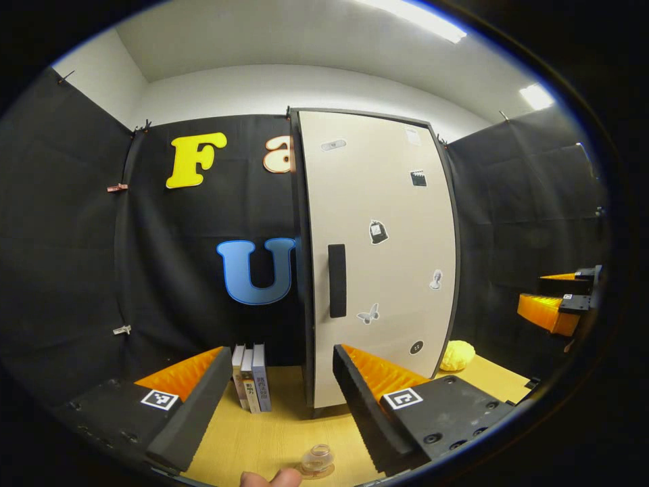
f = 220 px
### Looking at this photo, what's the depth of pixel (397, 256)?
About 0.425 metres from the camera.

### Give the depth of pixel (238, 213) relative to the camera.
Approximately 0.827 metres.

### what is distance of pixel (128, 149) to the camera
Depth: 0.641 metres.

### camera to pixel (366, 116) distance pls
Somewhere near 0.438 metres.

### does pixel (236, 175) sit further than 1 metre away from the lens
Nope

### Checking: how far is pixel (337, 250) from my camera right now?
That's 0.394 metres.

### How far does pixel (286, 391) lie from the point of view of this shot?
Somewhere near 0.614 metres.

